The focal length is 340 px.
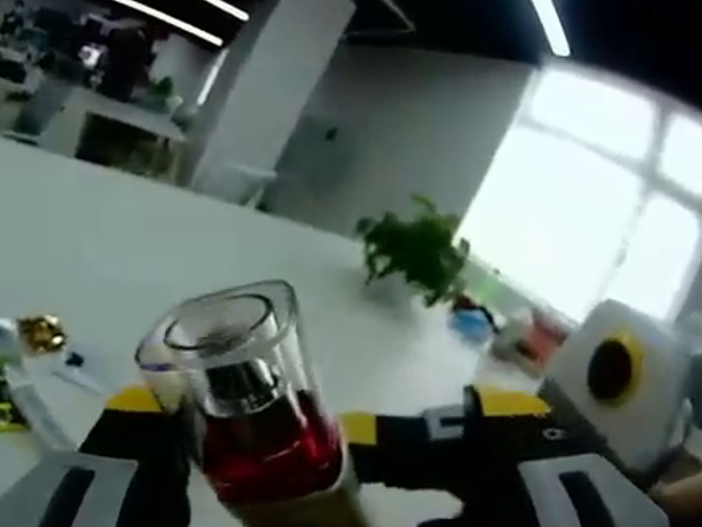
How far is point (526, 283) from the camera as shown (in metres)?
2.173

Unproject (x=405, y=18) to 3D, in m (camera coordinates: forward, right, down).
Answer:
(2.714, 0.587, -2.389)

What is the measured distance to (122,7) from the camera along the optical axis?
2.926 metres

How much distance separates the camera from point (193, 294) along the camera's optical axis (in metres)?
0.573

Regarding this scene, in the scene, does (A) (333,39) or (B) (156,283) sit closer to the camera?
(B) (156,283)

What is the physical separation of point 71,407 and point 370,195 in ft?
9.800

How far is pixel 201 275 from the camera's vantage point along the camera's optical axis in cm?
64.7

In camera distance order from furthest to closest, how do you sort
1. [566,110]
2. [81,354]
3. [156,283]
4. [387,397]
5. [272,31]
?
1. [272,31]
2. [566,110]
3. [387,397]
4. [156,283]
5. [81,354]

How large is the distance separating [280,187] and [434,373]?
3.445 metres

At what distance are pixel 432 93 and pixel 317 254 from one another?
236.0cm

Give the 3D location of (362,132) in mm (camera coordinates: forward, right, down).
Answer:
(3220, 123, -1293)

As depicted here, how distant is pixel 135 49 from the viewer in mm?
2866

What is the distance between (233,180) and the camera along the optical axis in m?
1.270

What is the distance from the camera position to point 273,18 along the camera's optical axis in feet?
7.484

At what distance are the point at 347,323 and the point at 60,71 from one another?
4.144 m

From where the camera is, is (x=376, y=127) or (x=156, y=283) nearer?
(x=156, y=283)

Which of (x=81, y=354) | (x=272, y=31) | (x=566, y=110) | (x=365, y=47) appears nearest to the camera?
(x=81, y=354)

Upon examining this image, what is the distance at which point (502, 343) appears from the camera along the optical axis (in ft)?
3.593

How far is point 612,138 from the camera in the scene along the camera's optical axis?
1.782 metres

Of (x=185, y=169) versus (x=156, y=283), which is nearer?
(x=156, y=283)

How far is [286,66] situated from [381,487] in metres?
3.067

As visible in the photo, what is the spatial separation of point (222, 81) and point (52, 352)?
2.967 meters

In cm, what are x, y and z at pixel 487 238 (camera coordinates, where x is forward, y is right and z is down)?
(239.2, 101.4, -17.0)
